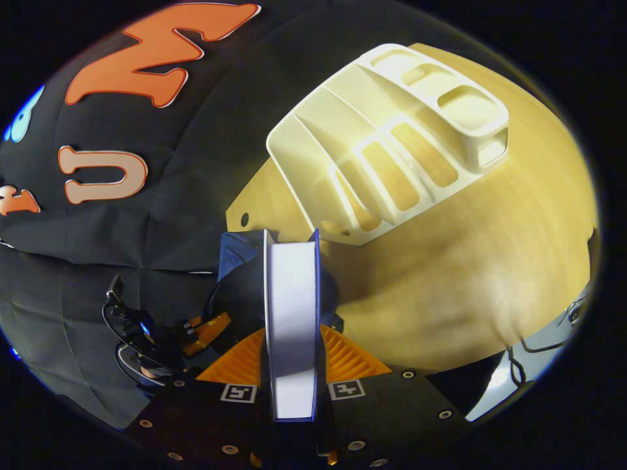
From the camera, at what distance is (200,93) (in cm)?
30.6

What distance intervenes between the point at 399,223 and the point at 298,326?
11.12 inches

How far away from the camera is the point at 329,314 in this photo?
1.256 feet

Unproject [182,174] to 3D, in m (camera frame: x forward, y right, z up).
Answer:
(0.534, -0.397, 0.218)

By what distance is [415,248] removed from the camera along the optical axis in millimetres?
313

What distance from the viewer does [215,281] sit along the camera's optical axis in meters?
0.877

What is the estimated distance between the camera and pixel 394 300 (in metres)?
0.322

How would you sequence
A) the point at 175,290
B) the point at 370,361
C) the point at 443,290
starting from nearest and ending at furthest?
1. the point at 370,361
2. the point at 443,290
3. the point at 175,290

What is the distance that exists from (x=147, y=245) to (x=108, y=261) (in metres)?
0.207

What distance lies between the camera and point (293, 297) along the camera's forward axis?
12.1 centimetres

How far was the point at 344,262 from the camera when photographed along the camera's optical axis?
0.407 m

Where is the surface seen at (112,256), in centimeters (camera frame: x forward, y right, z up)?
(54.7, -79.8, -9.2)

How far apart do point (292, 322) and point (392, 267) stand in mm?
262

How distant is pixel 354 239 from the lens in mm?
375

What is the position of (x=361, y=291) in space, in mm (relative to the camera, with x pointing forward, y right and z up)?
(369, 91, -116)

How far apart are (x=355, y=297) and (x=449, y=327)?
189 millimetres

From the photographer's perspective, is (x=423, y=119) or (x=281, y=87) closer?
(x=423, y=119)

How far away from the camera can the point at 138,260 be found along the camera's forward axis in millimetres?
646

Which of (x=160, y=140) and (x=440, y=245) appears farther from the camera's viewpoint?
(x=160, y=140)

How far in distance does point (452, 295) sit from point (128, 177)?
81.5 cm

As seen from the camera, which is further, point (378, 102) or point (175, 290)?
point (175, 290)

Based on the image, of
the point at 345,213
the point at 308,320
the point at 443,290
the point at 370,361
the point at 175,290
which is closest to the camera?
the point at 370,361

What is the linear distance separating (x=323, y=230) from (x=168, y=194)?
1.936 ft
